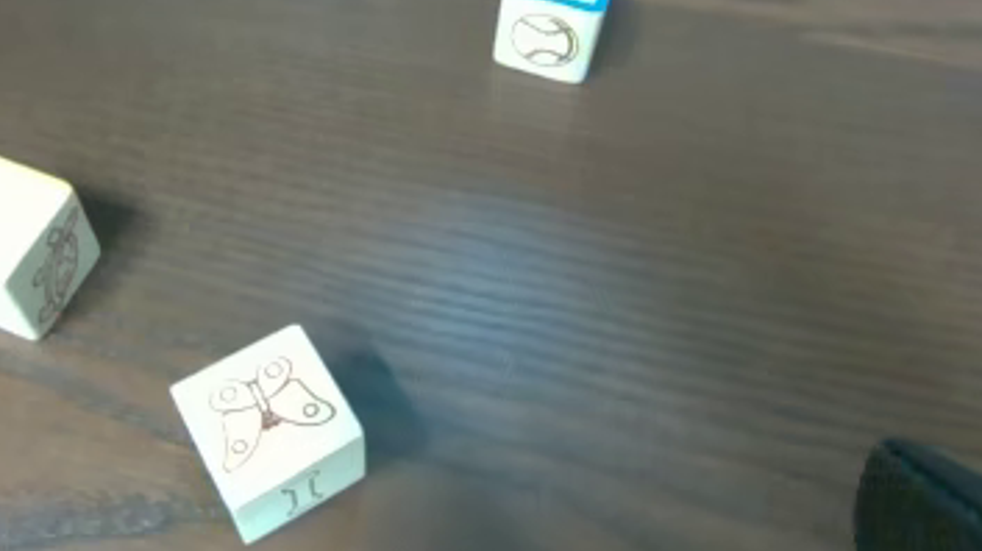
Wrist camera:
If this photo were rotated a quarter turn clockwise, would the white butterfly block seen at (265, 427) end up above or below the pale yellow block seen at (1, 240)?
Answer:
below
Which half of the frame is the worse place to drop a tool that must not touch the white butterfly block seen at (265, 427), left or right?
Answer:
left
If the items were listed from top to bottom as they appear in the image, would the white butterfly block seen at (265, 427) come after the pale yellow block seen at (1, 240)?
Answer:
yes
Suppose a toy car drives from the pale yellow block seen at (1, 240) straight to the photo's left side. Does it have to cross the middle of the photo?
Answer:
no
